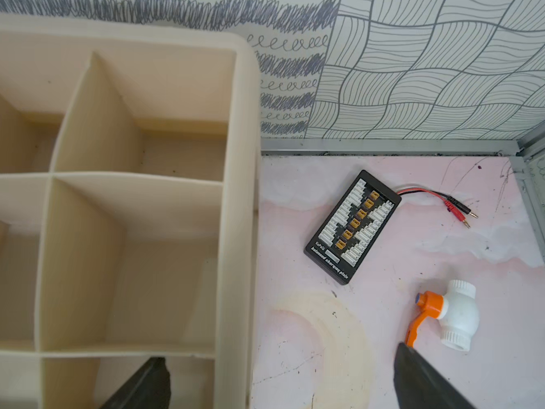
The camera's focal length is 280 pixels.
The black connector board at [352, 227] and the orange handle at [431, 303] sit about 0.127 m from each other.
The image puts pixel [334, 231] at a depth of 0.365 m.
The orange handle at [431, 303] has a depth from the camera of 0.329 m.
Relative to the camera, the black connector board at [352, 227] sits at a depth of 0.367 m.
